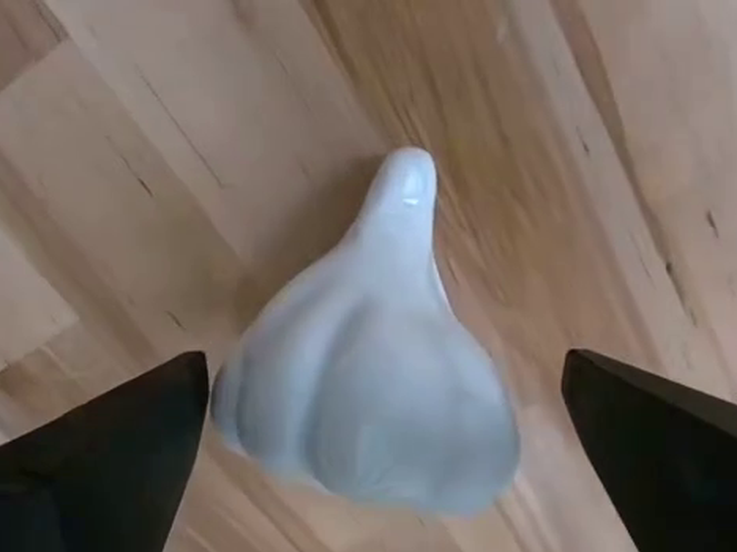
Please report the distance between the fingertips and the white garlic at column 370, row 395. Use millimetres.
11 mm
